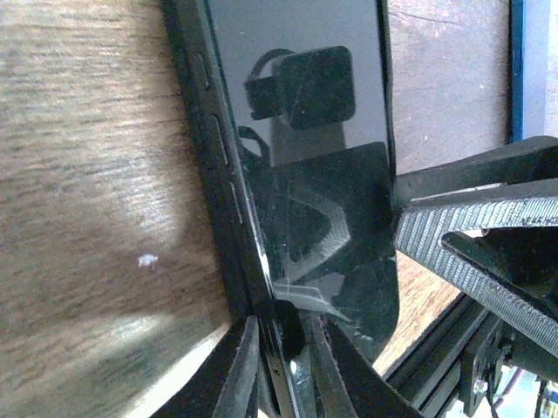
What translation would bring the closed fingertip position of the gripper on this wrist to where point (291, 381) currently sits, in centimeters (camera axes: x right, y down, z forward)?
(0.2, 1.5, 0.4)

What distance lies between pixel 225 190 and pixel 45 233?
3.9 centimetres

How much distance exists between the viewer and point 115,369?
3.27 inches

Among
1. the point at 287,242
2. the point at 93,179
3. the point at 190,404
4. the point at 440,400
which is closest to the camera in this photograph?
the point at 190,404

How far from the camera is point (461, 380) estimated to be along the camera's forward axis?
0.276m

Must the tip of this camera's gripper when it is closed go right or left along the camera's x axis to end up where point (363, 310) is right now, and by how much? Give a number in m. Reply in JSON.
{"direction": "right", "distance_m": 0.029}

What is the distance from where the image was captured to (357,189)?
11.2cm

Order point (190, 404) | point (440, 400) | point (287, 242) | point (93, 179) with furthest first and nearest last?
point (440, 400)
point (287, 242)
point (93, 179)
point (190, 404)

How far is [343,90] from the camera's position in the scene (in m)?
0.101

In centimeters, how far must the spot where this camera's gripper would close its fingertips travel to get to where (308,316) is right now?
1.8

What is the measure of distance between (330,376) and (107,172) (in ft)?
0.205

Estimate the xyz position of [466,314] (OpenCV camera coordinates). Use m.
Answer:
(0.149, 0.083, 0.273)

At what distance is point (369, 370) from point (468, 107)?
0.648ft

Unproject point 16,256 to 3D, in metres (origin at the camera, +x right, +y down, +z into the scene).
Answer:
(-0.052, 0.009, 0.066)

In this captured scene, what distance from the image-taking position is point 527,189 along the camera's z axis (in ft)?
0.338

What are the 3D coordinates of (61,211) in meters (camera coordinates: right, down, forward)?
(-0.046, 0.000, 0.070)

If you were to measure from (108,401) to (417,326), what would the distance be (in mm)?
176

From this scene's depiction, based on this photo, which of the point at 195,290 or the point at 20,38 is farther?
the point at 195,290

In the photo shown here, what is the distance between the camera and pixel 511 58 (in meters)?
0.243

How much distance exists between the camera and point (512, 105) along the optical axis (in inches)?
10.31

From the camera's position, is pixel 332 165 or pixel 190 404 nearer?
pixel 190 404

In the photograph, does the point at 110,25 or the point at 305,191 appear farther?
the point at 305,191

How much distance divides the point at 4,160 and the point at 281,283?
0.220 feet

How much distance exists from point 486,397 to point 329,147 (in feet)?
1.103

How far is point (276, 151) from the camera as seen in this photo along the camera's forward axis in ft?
0.290

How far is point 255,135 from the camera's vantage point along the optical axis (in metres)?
0.084

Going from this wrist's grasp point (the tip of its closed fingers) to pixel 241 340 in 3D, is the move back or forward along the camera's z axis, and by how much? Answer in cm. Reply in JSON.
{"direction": "back", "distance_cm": 2.0}
